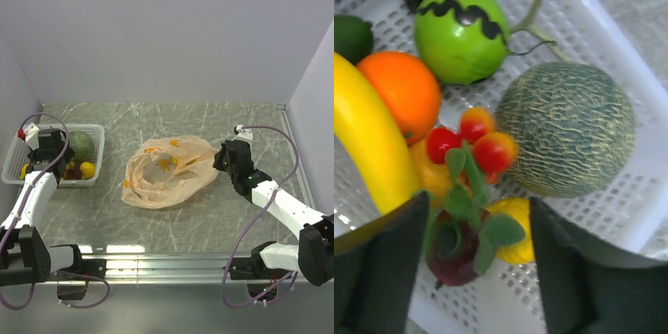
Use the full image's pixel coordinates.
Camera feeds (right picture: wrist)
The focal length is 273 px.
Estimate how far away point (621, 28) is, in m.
0.352
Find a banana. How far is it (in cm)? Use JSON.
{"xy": [343, 119], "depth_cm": 16.6}
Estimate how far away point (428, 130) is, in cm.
22.5
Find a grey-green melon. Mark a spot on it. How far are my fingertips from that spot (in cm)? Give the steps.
Where the fingertips would meet: pixel (477, 201), depth ≈ 14.9 cm
Grey-green melon: pixel (566, 128), depth ≈ 18.5 cm
Forward = object depth − fingertip depth = 18.5 − 14.9 = 3.6 cm
Right of the fingertips ≈ 5.9 cm
Down from the fingertips ≈ -4.5 cm
Distance = √(forward² + right² + down²) = √(3.6² + 5.9² + (-4.5)²) = 8.2 cm
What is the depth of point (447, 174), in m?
0.216
